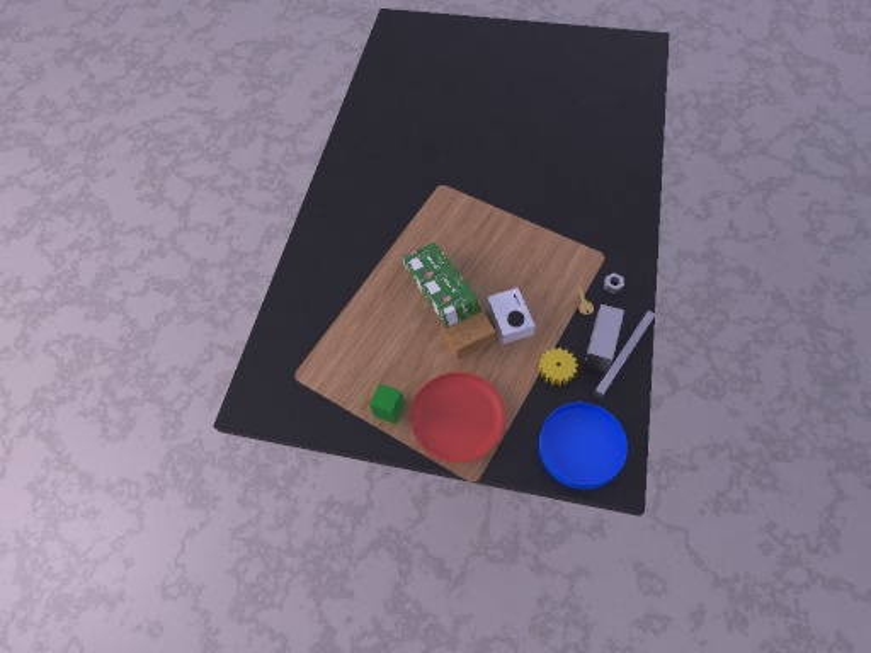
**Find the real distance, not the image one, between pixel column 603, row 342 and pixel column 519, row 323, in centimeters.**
About 11.8 cm.

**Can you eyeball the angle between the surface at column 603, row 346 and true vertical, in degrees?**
About 89°.

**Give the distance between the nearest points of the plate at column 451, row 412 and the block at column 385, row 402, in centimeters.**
About 1.2 cm.

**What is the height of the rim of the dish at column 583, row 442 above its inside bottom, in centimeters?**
About 1.9 cm.

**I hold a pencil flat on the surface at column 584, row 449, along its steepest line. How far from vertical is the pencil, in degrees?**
About 90°.

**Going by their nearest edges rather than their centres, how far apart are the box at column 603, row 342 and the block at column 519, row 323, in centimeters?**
About 8.1 cm.

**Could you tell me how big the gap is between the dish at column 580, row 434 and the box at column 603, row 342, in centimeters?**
About 6.2 cm.

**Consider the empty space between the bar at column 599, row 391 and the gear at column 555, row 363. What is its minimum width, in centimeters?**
About 3.5 cm.

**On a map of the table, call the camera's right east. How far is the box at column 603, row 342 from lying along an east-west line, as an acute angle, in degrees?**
About 71°.

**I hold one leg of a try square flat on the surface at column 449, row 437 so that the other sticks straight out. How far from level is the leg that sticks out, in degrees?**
About 90°.

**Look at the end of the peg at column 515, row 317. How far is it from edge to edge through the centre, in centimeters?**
About 2.4 cm.

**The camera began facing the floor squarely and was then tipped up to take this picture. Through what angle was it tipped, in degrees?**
About 28°.

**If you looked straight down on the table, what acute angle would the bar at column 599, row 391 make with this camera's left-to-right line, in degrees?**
About 53°.

